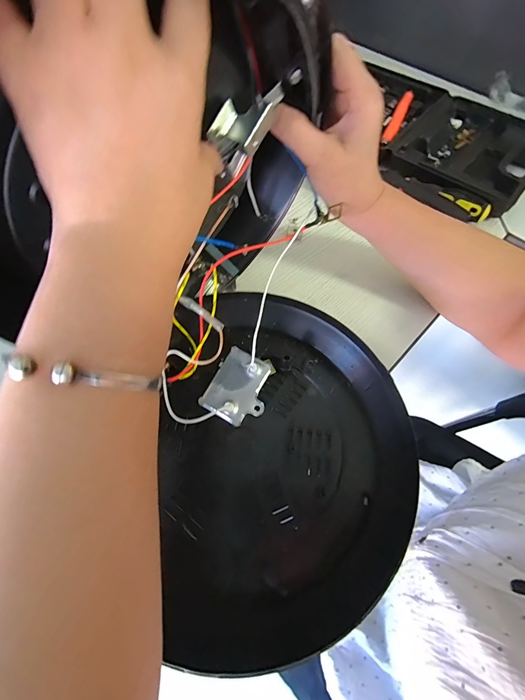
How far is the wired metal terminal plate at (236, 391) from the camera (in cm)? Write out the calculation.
Edges: (269, 360), (230, 424)
Physical size: about 6.6 cm
Apparent size = sqrt((269 - 230)^2 + (424 - 360)^2) = 75 px
Focal length: about 310 px
Distance = focal length * physical size / apparent size = 310 * 6.6 / 75 = 27.3 cm
